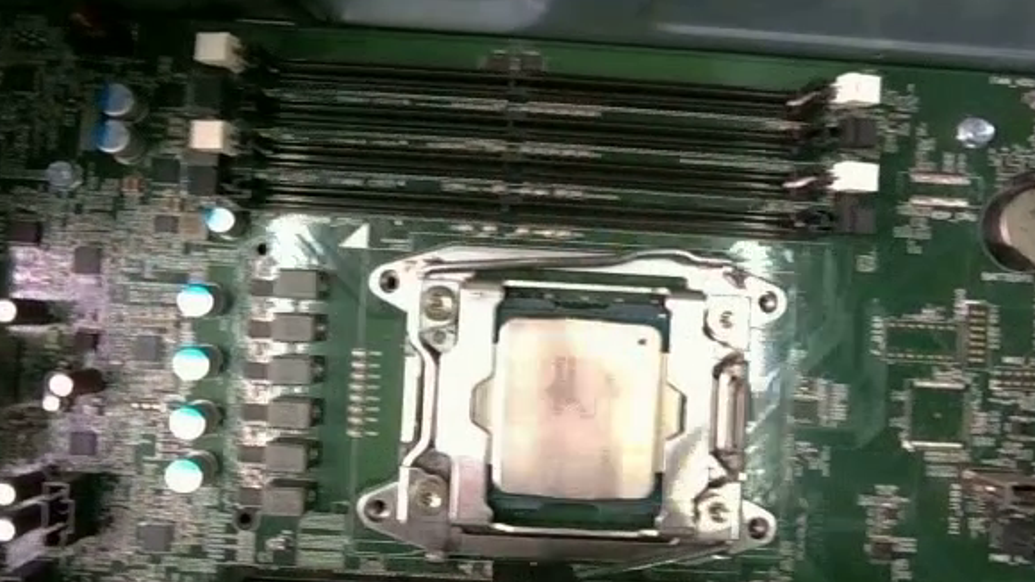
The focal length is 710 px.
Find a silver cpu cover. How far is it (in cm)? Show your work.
Location: (605, 407)
Edge pixels: (405, 395), (746, 412)
Span in the image = √((746 − 405)² + (412 − 395)²) = 341 px
Physical span ≈ 8.2 cm
Depth = focal length × physical span ÷ span in the image = 710 × 8.2 ÷ 341 = 17.1 cm
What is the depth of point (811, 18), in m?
0.162
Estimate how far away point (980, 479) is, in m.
0.174
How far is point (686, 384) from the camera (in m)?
0.168
